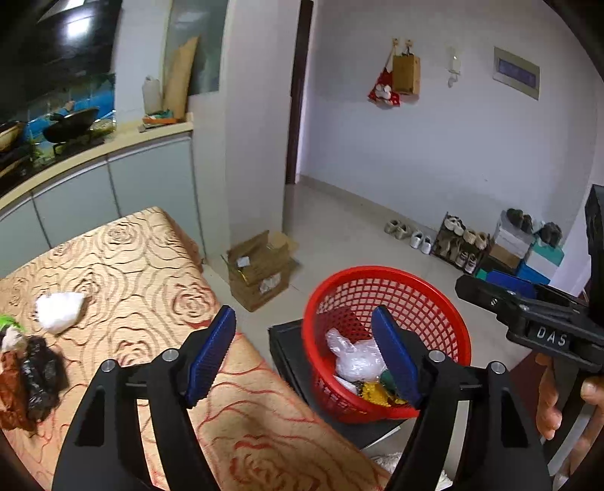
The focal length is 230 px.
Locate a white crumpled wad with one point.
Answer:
(59, 312)

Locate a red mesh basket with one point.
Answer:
(443,301)

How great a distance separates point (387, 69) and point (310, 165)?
4.077 feet

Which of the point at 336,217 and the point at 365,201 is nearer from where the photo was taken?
the point at 336,217

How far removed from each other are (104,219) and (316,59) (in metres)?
2.12

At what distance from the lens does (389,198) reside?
1857 millimetres

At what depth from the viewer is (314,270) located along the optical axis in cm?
130.5

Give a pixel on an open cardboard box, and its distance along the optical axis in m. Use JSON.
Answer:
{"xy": [261, 270], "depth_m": 0.967}

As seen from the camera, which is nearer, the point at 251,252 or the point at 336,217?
the point at 251,252

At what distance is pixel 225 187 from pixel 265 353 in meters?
0.67

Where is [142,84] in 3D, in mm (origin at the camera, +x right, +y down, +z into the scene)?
(-926, -969, 844)

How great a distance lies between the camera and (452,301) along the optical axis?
116.9cm

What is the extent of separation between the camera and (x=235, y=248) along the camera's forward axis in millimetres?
994

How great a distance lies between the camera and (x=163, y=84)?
0.89 m

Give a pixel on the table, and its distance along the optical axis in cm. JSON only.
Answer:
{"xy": [151, 264], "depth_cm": 26.2}

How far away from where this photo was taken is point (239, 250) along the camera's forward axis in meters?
1.01

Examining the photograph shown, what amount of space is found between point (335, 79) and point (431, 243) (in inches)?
63.07

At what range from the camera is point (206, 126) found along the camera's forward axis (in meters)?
0.74

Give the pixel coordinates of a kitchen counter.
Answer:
(94, 155)

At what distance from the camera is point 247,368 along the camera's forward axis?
0.577 feet

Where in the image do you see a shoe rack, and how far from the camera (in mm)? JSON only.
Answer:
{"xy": [463, 242], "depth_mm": 1343}

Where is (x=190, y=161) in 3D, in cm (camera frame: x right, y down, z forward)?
(-49.1, -39.5, 89.0)

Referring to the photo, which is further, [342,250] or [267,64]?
[342,250]
